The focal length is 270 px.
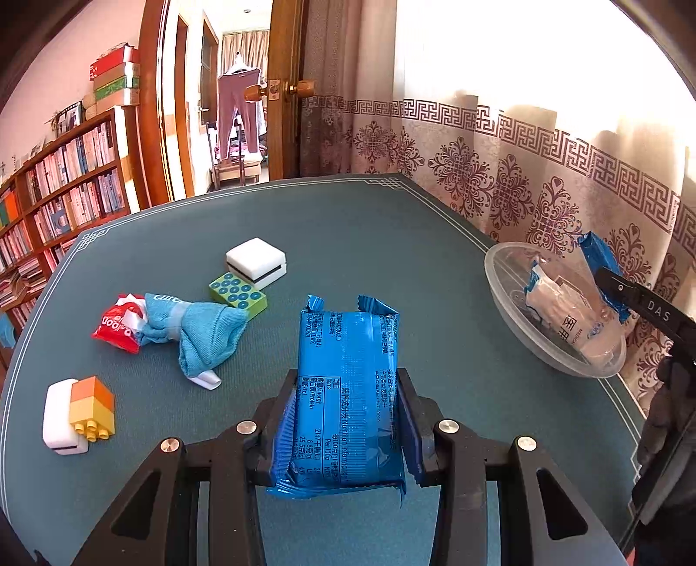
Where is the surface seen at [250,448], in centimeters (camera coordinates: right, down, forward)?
(-3.0, 4.3, 6.9)

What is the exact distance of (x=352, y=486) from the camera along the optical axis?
83mm

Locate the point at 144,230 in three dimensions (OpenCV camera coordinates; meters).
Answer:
(-0.352, -0.129, 0.346)

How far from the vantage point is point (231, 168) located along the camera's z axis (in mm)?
2663

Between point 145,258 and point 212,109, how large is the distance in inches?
116.95

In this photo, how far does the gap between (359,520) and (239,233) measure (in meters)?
0.355

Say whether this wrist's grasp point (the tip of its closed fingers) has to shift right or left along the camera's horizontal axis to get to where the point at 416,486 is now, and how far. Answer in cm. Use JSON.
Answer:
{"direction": "right", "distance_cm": 4.2}

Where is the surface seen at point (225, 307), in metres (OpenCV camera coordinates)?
(-0.101, 0.001, 0.201)

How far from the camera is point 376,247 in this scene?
1.105 ft

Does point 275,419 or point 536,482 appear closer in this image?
point 536,482

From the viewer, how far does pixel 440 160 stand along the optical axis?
507mm

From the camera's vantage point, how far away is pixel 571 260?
11.96 inches

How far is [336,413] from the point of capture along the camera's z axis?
0.096 meters

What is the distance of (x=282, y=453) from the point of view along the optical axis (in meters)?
0.075

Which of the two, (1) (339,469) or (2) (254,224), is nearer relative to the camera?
(1) (339,469)

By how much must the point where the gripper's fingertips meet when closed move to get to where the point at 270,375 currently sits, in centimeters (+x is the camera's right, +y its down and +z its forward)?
(-6.1, 1.8, 6.5)

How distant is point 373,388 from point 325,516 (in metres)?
0.100

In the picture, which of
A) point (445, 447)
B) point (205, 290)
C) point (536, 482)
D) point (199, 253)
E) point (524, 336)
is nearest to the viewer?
point (536, 482)

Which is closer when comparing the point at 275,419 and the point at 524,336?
the point at 275,419

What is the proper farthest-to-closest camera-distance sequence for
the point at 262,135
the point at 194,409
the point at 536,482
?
the point at 262,135, the point at 194,409, the point at 536,482

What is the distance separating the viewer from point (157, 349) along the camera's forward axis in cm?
19.7

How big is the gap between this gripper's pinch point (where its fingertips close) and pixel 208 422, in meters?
0.117

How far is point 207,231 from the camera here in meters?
0.345

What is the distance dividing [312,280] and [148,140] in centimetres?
139.4

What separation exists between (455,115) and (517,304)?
1.432 feet

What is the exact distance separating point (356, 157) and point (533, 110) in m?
0.607

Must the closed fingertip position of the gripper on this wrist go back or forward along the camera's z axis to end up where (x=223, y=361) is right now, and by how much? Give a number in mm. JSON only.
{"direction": "forward", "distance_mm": 69}
